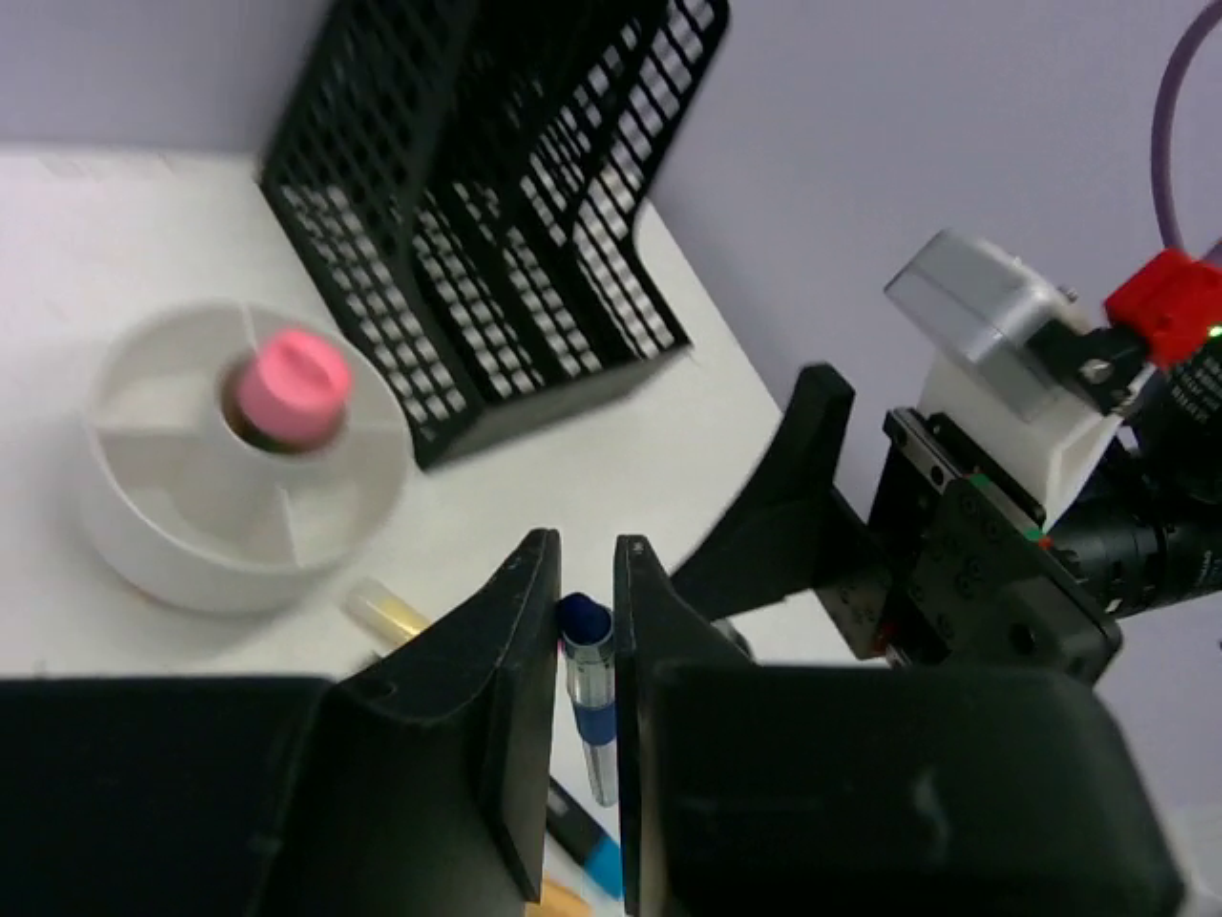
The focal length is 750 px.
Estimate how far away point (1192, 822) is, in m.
0.765
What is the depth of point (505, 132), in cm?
50.8
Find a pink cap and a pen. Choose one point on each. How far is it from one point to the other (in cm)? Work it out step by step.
Pink cap: pixel (294, 386), depth: about 31.5 cm
Pen: pixel (587, 639), depth: about 13.2 cm
Offset across the image: about 14.6 cm
Depth offset = 31.5 - 13.2 = 18.3 cm
Straight-line distance = sqrt(offset across the image^2 + depth offset^2) = sqrt(14.6^2 + 18.3^2) = 23.4 cm
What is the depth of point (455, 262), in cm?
63.2
